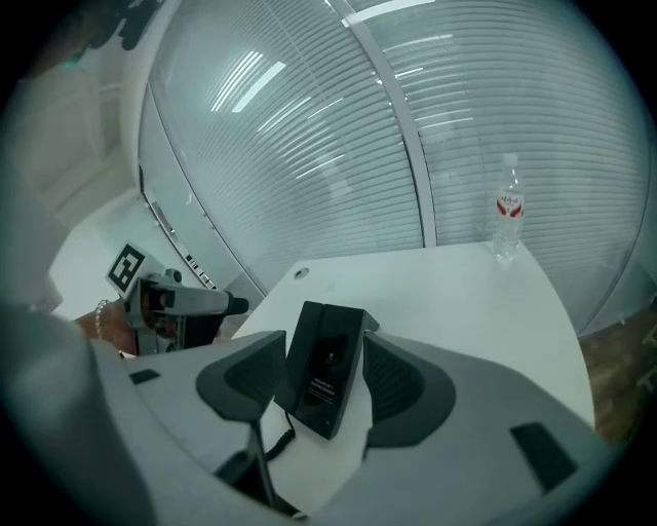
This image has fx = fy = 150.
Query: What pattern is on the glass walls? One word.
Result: Stripes
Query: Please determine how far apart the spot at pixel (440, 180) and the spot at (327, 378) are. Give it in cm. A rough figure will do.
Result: About 51 cm
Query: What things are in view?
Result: A clear bottle, a black device, a white table, gripper jaws, another gripper held by a hand, and glass walls with blinds are in view.
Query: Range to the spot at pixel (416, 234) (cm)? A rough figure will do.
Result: About 46 cm
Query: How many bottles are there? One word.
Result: One
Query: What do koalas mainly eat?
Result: Koalas mainly eat eucalyptus leaves.
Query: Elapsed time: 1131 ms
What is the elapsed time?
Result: The elapsed time is 1131 ms.
